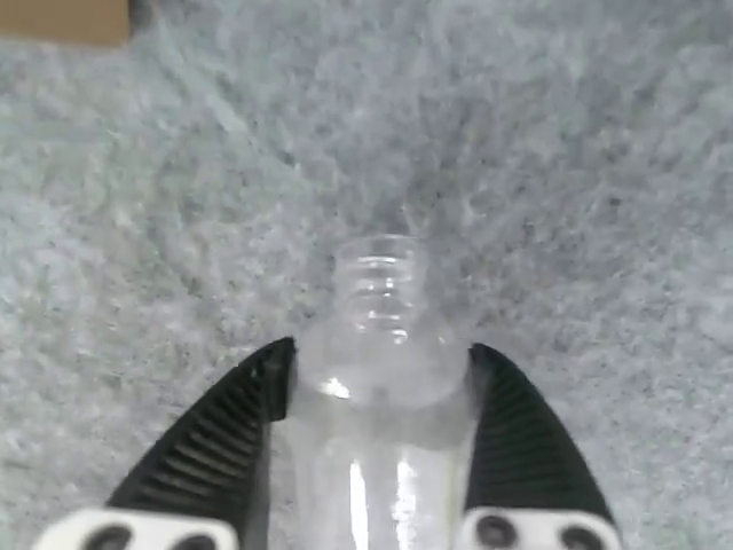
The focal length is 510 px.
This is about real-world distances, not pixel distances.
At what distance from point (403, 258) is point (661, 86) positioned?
0.069 meters

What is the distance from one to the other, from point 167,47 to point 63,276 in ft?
0.202

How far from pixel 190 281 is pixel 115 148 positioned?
3.5cm

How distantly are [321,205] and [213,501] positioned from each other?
2.72 inches

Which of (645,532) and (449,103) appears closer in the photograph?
(449,103)

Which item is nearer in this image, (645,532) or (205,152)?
(205,152)

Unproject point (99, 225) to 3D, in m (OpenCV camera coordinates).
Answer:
(-0.067, -0.012, 0.126)

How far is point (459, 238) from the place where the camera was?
0.125 m

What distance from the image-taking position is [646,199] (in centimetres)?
12.0

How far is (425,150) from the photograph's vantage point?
4.74 inches

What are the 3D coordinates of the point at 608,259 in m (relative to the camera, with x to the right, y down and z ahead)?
(0.055, -0.004, 0.124)

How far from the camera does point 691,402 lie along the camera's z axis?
0.447ft

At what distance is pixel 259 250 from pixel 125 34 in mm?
54

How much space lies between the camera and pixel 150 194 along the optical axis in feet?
0.405

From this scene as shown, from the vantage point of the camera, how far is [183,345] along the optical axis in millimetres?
132

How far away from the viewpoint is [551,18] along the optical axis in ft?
0.369

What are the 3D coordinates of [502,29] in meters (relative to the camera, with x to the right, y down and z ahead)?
(0.027, -0.054, 0.113)

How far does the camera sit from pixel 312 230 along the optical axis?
12.5cm

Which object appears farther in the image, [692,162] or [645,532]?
[645,532]

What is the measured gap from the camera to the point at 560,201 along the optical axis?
12.2 cm

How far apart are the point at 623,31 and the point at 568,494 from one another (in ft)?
0.315
